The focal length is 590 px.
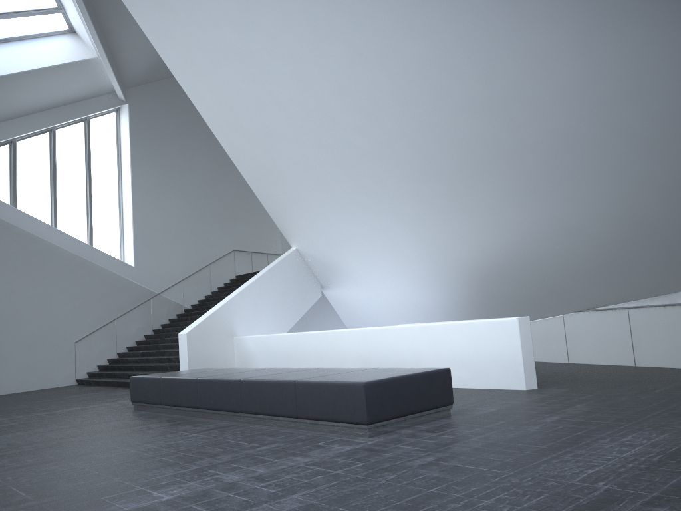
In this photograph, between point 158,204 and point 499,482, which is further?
point 158,204

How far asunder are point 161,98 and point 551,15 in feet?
59.0

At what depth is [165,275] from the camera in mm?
21504

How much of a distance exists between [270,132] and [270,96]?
4.43ft

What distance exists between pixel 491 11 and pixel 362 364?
6.63 metres

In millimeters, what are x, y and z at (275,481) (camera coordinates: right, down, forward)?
(-507, 1764, 4609)

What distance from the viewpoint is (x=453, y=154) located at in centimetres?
1066

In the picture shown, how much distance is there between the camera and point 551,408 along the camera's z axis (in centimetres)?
705

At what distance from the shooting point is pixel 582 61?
25.2ft

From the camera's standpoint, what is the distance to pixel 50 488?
16.3 ft

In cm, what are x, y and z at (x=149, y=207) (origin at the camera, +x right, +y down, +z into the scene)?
(-687, -174, 2127)

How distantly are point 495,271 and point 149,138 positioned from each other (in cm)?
1431

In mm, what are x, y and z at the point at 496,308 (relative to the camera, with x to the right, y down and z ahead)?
(3803, 1289, 14380)

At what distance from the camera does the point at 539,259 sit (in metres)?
11.8

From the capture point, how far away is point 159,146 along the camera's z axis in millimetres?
22016

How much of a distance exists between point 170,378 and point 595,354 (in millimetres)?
8376

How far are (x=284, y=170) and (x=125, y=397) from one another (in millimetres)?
6474

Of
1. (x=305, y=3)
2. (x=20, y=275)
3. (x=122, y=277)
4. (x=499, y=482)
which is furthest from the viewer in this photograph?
(x=122, y=277)

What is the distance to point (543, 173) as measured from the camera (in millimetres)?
9740

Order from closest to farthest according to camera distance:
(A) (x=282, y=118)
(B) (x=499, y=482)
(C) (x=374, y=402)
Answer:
(B) (x=499, y=482) → (C) (x=374, y=402) → (A) (x=282, y=118)

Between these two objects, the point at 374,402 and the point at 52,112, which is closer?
the point at 374,402

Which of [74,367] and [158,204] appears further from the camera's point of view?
[158,204]

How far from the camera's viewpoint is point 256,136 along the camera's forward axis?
14260mm
